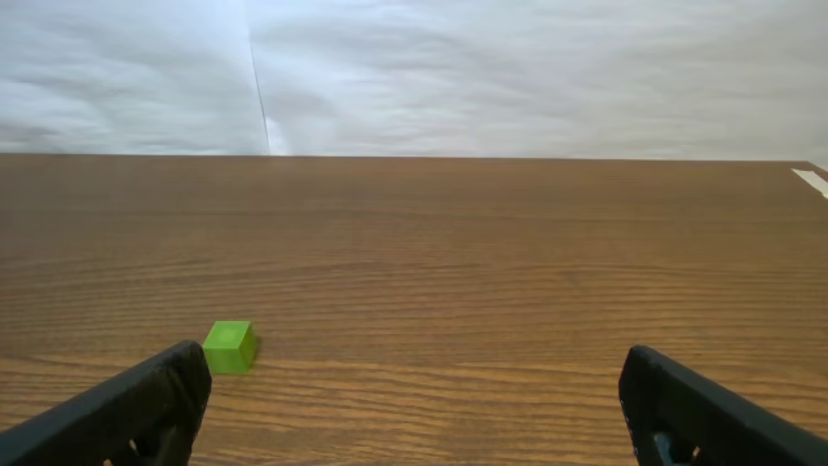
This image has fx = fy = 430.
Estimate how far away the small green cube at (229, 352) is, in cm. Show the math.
Real span ≈ 3.5 cm
Edge pixels: (229, 321), (229, 372)
Apparent span = 372 - 321 = 51 px
Distance from the camera = focal length * real span / apparent span = 430 * 3.5 / 51 = 29.5 cm
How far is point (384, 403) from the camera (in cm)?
28.1
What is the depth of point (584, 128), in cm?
60.7
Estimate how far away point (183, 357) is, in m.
0.090
